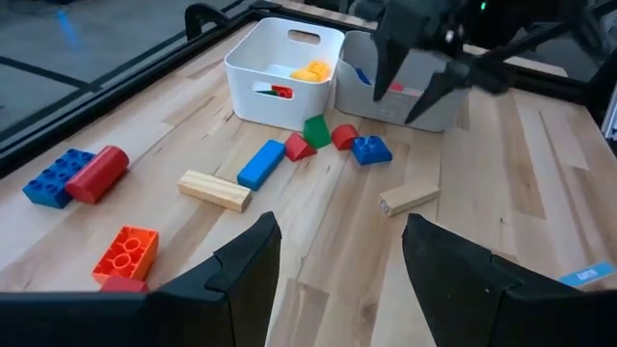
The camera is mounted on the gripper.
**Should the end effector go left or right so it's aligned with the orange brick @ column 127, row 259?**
left

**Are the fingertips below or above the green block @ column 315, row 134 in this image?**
below

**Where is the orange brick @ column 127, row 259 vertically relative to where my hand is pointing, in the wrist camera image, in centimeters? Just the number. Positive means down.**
10.0

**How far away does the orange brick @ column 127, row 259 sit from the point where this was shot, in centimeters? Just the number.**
26.2

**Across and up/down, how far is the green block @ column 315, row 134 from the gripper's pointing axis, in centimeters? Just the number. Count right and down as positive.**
(-0.6, 3.4)

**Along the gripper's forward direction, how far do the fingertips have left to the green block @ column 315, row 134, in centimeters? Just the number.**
31.5

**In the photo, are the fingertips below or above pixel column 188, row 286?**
above

